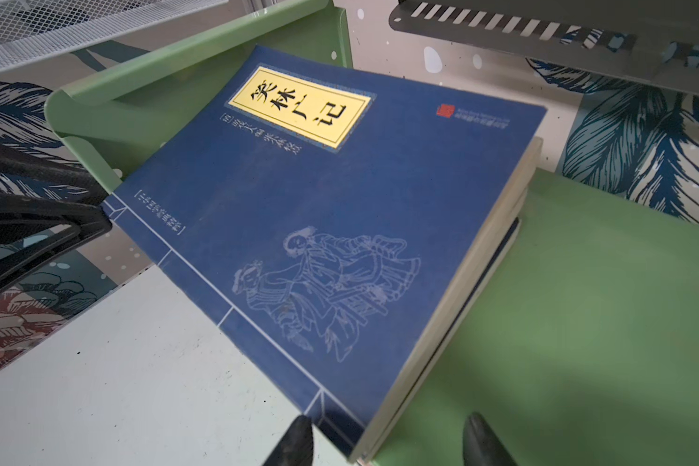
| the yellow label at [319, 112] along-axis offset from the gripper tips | 4.5 inches |
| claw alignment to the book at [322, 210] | 1.0 inches to the left and 1.6 inches up |
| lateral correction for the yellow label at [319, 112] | 1.3 inches to the left |
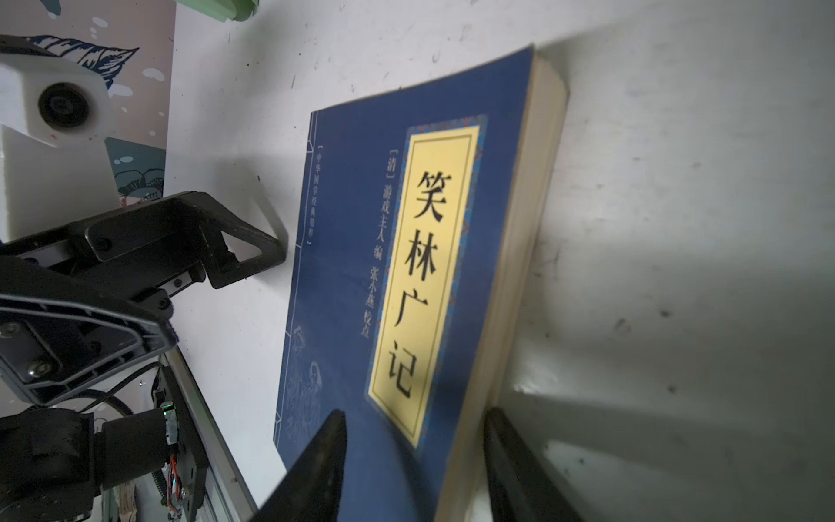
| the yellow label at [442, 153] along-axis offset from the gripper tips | 1.3 inches |
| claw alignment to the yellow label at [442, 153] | 0.4 inches to the right and 2.9 inches up |
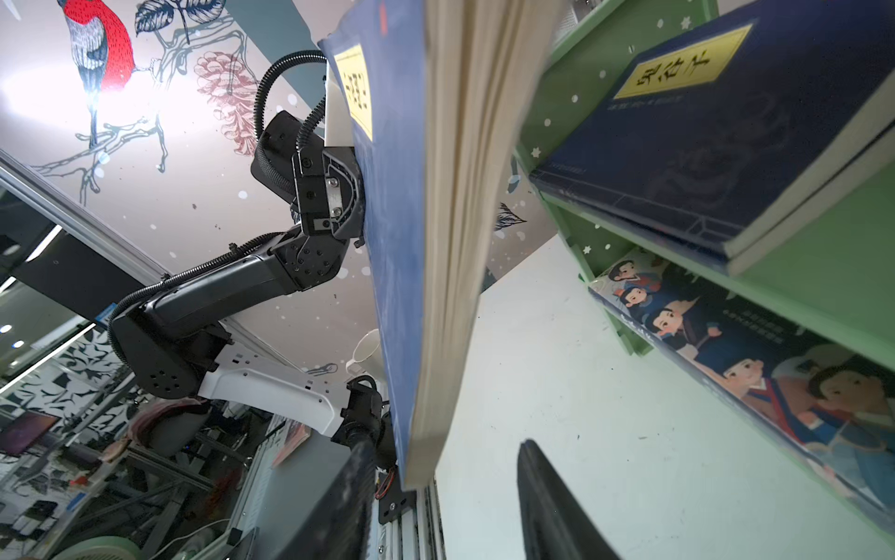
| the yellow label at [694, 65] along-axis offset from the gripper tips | 6.7 inches |
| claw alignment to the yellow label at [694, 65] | 6.3 inches to the right and 4.3 inches up |
